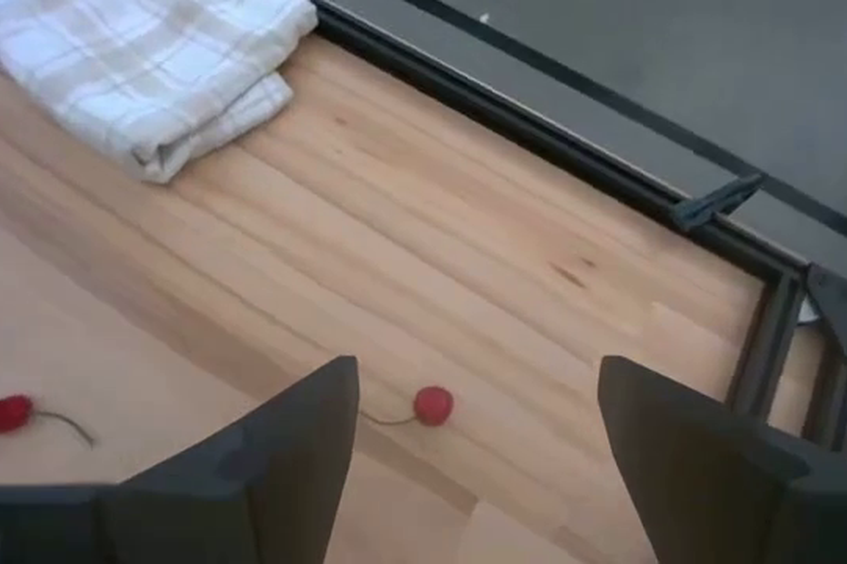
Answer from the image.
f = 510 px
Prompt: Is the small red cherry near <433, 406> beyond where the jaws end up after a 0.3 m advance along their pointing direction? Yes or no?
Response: No

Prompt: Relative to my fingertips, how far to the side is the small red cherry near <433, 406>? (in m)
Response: left: 0.014

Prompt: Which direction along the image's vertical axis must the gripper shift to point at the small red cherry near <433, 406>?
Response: down

